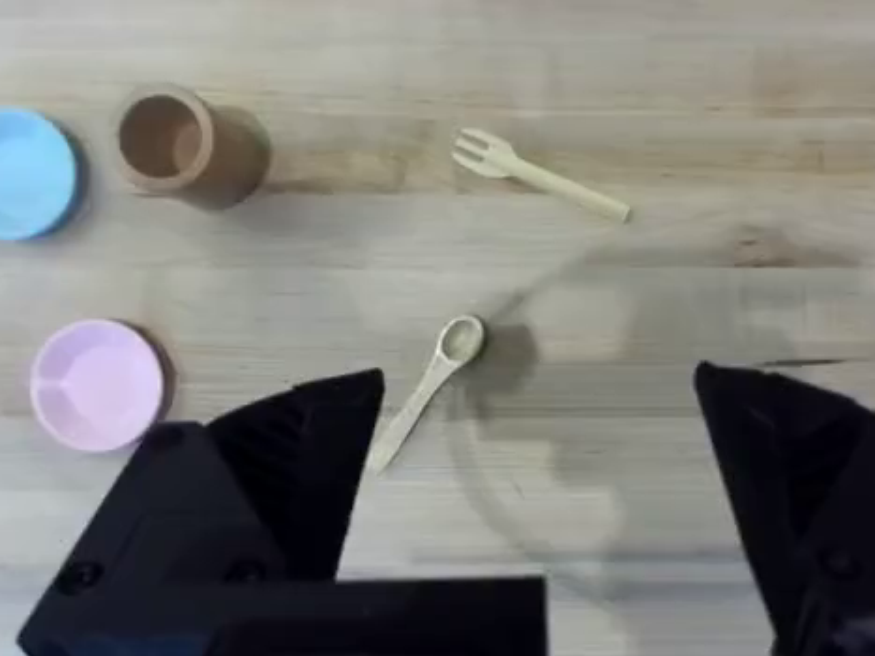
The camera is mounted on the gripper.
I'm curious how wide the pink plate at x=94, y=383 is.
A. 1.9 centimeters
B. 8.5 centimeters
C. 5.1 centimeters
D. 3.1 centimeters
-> B. 8.5 centimeters
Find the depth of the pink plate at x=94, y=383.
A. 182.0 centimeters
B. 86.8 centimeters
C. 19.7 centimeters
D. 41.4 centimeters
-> D. 41.4 centimeters
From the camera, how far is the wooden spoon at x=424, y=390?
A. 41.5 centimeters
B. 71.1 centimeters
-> A. 41.5 centimeters
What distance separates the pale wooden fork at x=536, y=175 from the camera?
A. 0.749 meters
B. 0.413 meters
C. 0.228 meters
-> B. 0.413 meters
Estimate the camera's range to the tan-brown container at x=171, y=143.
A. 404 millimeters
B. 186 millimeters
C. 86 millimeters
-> A. 404 millimeters
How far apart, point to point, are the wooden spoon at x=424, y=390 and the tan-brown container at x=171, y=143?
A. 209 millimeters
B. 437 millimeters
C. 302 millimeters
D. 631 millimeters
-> A. 209 millimeters
